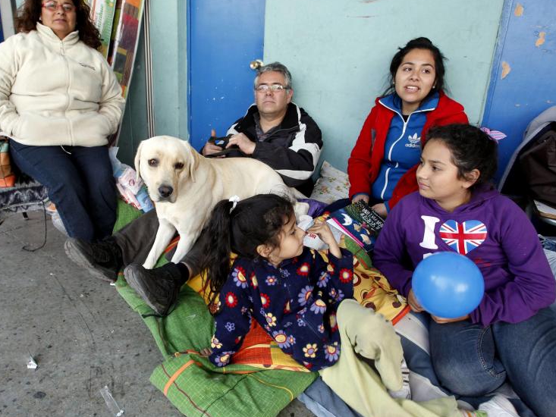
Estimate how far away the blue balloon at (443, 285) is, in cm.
146.7
